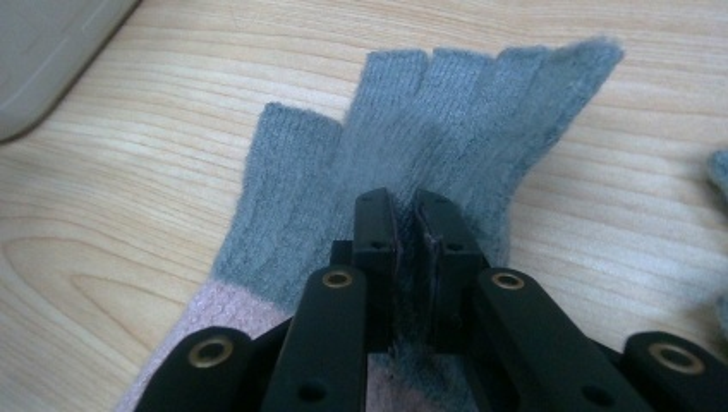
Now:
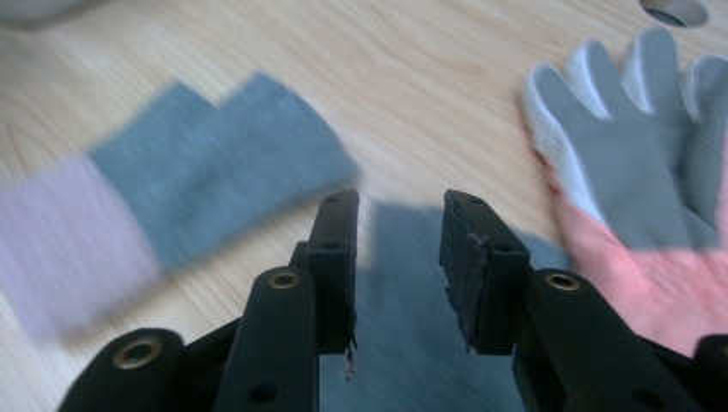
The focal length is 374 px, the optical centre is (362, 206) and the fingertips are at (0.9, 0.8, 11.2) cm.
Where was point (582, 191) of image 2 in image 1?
out of view
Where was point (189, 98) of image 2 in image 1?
[301, 122]
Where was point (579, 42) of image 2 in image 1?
out of view
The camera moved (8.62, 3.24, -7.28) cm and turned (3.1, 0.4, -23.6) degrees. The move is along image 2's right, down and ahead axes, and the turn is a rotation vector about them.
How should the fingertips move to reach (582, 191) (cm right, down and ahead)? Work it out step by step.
Same point in image 1: out of view, so can't triangulate
Estimated depth ≈ 16.4 cm
Right of the camera ≈ 9.8 cm
Down from the camera ≈ -0.7 cm
From the fingertips = (right, down, depth) − fingertips = (9.8, -0.7, 16.4) − (0.9, 0.8, 11.2) = (8.9, -1.5, 5.2) cm
Between the fingers? no
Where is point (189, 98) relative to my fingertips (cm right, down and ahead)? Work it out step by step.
Same point in image 1: (301, 122)
Lens distortion: small
Corrected for the turn = (301, 122) rotated by (-3.1, -0.4, 23.6) degrees = (333, 125)
Disparity in x = 333 − 189 = 144 px
Pixels from centre = 333 − 362 = -29 px
Depth = (focal length × move right − pixels from centre × move ahead) ÷ disparity = (374 × 8.62 − (-29) × (-7.28)) ÷ 144 = (3223.88 − 211.12) ÷ 144 = 3012.76 ÷ 144 = 20.9 cm
Right of the camera = (x − centre x) × depth ÷ focal length = (189 − 362) × 20.9 ÷ 374 = -9.7 cm
Down from the camera = (y − centre y) × depth ÷ focal length = (98 − 206) × 20.9 ÷ 374 = -6.0 cm
From the fingertips = (right, down, depth) − fingertips = (-9.7, -6.0, 20.9) − (0.9, 0.8, 11.2) = (-10.6, -6.8, 9.7) cm
Between the fingers? no
